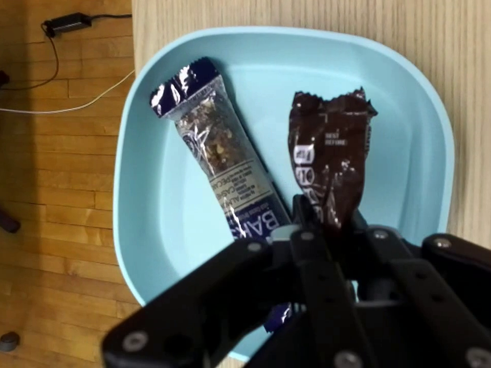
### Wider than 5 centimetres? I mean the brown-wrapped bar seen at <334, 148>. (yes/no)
No.

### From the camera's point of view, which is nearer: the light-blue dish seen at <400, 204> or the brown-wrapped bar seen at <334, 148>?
The brown-wrapped bar.

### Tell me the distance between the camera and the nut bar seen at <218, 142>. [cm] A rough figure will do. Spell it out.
Twenty-two centimetres.

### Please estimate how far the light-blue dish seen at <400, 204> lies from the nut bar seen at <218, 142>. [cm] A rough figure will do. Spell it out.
Eleven centimetres.

